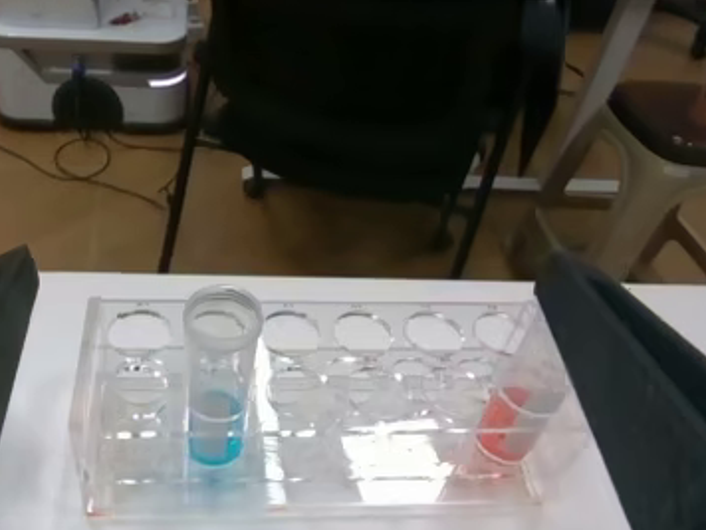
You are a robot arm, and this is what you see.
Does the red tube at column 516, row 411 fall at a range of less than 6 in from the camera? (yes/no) No
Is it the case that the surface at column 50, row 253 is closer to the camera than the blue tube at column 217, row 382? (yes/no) No
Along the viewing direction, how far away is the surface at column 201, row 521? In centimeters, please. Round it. 30 cm
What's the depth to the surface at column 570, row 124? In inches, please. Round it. 71 in
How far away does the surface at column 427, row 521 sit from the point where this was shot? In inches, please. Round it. 13 in
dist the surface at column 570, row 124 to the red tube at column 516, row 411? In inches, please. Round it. 64 in
